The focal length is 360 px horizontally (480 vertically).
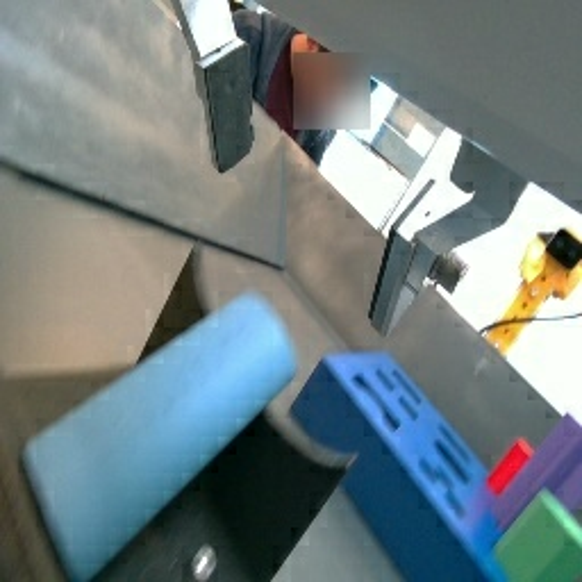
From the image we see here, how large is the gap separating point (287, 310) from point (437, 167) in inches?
71.27

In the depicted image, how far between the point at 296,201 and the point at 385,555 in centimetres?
48.7

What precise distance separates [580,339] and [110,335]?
7.116ft

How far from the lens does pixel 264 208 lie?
0.602 meters

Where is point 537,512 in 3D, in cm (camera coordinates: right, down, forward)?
(18.4, 12.1, 25.6)

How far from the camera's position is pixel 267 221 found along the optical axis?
0.605m

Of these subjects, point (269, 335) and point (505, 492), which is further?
point (505, 492)

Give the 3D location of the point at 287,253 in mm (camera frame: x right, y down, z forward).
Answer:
(6, -52, 652)

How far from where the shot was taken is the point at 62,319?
208mm

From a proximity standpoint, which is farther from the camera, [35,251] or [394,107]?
[394,107]

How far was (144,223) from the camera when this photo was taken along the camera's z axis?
0.378 metres

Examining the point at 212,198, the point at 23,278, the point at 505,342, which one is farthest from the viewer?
the point at 505,342

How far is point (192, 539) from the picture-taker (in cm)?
16.1

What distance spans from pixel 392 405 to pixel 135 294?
0.248m

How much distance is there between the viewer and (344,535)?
25.3 cm

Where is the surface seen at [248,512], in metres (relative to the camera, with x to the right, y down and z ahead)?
(-0.017, 0.081, 0.172)

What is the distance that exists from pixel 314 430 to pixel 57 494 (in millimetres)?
225

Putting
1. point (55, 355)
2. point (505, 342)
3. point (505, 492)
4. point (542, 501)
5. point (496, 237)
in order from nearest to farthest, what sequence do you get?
point (55, 355) < point (542, 501) < point (505, 492) < point (505, 342) < point (496, 237)

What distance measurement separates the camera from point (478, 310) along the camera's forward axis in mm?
1861

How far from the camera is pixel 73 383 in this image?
0.577ft

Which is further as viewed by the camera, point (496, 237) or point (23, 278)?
point (496, 237)

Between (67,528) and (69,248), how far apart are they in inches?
7.64

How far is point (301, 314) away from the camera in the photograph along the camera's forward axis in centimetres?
54.1
